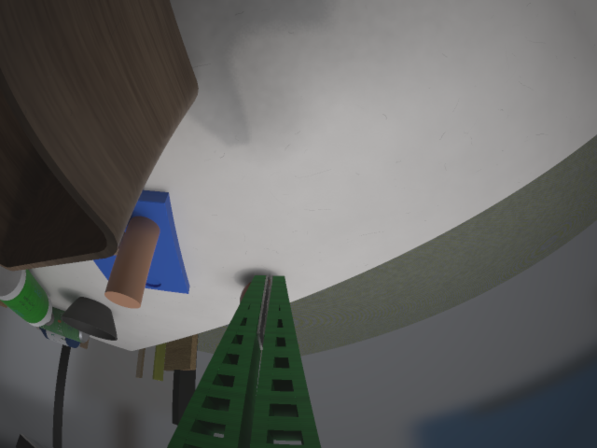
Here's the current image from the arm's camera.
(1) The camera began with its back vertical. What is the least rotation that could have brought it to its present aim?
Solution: 40°
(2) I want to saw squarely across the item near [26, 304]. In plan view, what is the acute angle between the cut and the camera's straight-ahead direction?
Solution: 60°
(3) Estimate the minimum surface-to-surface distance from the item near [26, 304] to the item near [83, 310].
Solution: 40 mm
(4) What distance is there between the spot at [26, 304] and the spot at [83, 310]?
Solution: 96 mm
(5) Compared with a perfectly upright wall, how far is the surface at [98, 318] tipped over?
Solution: 24°
